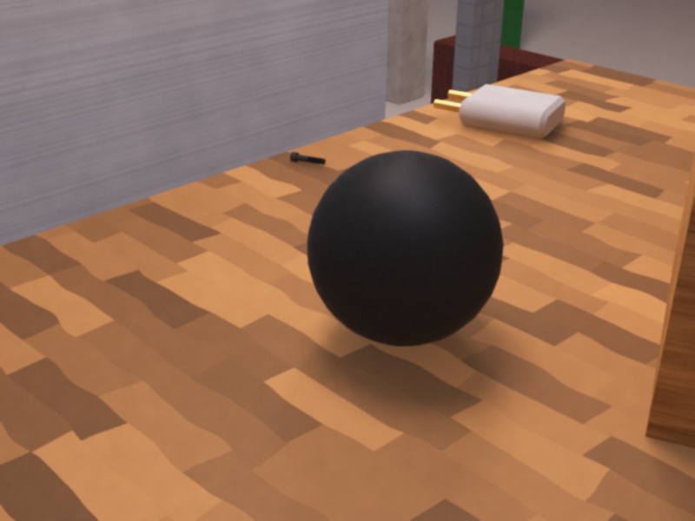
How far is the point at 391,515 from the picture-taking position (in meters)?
0.223

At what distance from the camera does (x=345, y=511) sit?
0.737ft

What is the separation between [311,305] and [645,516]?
0.131 metres

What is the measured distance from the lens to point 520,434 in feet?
0.825

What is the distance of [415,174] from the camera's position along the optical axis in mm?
261

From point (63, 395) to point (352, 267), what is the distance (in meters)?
0.091

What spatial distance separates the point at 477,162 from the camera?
42.9cm

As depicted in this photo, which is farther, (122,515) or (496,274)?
(496,274)

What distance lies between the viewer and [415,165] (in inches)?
10.43

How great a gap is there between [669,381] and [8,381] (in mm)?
187

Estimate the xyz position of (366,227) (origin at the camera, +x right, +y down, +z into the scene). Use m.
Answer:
(0.005, -0.009, 0.256)

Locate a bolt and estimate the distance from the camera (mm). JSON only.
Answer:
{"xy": [306, 158], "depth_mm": 423}

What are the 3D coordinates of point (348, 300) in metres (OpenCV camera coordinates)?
(0.000, 0.011, 0.264)

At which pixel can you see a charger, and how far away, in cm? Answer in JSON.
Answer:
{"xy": [507, 110], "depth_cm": 45.6}

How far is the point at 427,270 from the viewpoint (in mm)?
254

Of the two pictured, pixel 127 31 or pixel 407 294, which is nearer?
pixel 407 294

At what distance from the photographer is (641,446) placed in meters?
0.247

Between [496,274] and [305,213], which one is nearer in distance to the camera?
[496,274]

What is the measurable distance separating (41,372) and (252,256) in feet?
0.311
